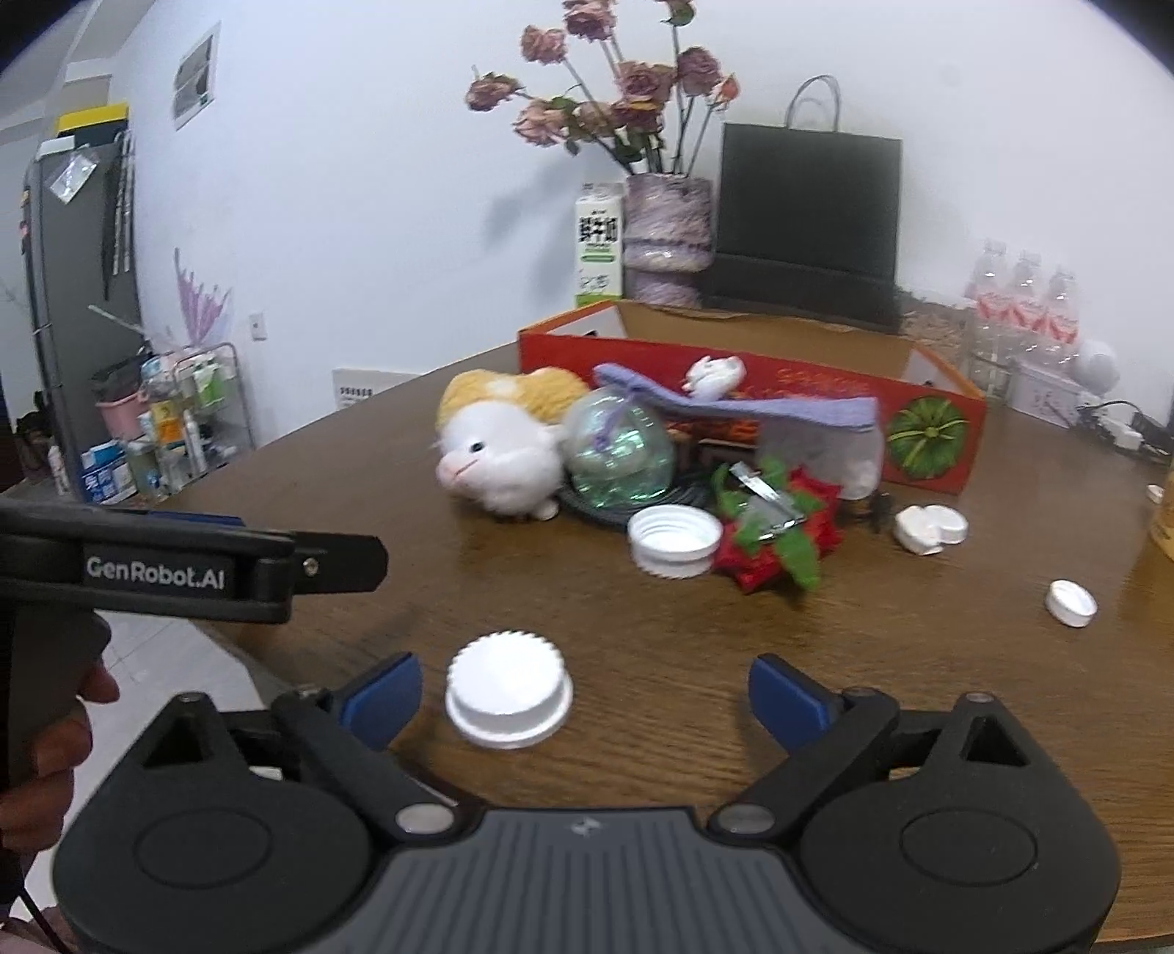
I'm curious how wide the white bottle cap at [507, 697] is. Roughly is fine.
Maybe 4 cm.
